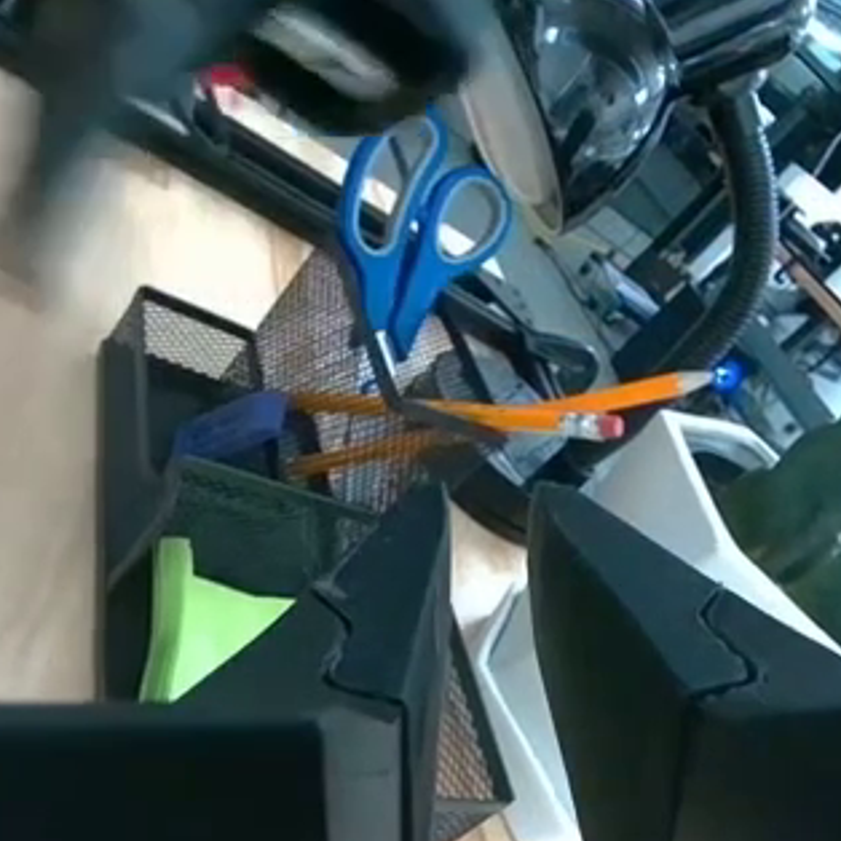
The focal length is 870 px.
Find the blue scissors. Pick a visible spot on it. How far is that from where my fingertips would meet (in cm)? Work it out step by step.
Where the fingertips would meet: at (504, 524), depth ≈ 10.9 cm
Blue scissors: at (405, 263), depth ≈ 34.7 cm
Ahead = object depth - fingertip depth = 34.7 - 10.9 = 23.8 cm
Right of the fingertips ≈ -1.6 cm
Down from the fingertips ≈ -6.3 cm
Total distance = sqrt(ahead^2 + right^2 + down^2) = sqrt(23.8^2 + (-1.6)^2 + (-6.3)^2) = 24.7 cm
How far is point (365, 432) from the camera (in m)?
0.32
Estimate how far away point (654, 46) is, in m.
0.39
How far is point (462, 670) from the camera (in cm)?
28.5
